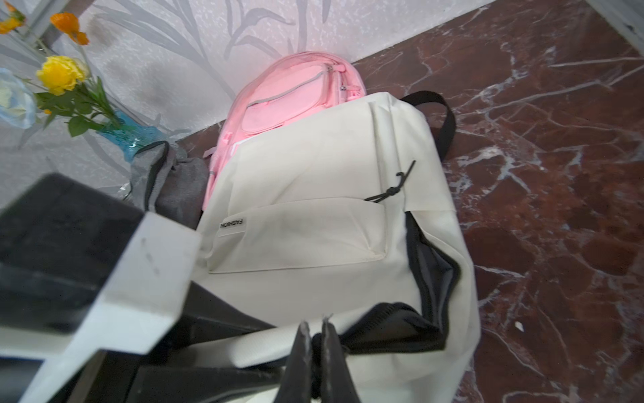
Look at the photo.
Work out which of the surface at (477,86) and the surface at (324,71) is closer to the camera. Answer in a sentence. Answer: It looks like the surface at (477,86) is nearer.
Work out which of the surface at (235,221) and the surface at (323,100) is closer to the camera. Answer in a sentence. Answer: It looks like the surface at (235,221) is nearer.
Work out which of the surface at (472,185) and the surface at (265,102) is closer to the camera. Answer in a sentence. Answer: It looks like the surface at (472,185) is nearer.
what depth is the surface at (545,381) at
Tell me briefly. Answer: Depth: 0.194 meters.
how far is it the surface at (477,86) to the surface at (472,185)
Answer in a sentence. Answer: They're about 0.172 meters apart.
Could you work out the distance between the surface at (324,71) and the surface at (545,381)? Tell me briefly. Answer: Somewhere around 0.528 meters.
